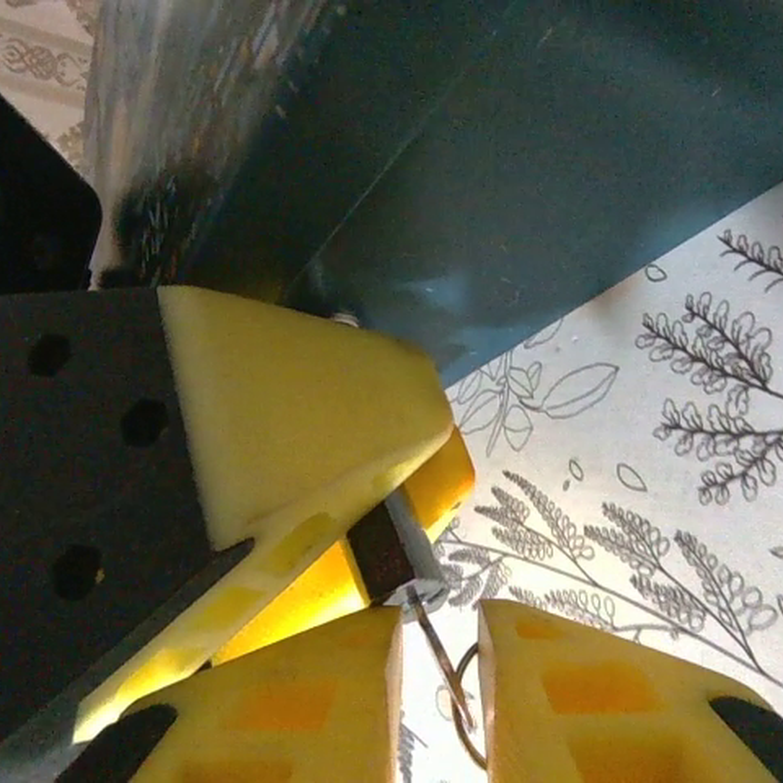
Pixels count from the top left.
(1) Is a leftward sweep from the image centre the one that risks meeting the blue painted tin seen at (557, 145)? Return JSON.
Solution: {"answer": "no"}
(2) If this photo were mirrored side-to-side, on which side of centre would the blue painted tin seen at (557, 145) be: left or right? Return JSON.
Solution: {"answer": "left"}
